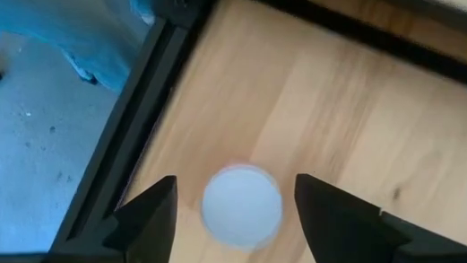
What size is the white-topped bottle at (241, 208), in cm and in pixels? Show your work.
Real span: about 2.7 cm
Endpoints: (231, 246), (253, 165)
Span in the image = sqrt((253 - 231)^2 + (246 - 165)^2) = 84 px
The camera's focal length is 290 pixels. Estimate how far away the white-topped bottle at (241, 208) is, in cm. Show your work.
Depth = focal length * real span / span in the image = 290 * 2.7 / 84 = 9.3 cm
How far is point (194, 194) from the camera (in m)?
0.155
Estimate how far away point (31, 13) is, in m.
0.460
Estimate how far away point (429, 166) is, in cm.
14.6
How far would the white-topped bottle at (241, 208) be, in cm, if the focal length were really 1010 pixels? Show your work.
Depth = focal length * real span / span in the image = 1010 * 2.7 / 84 = 32.5 cm
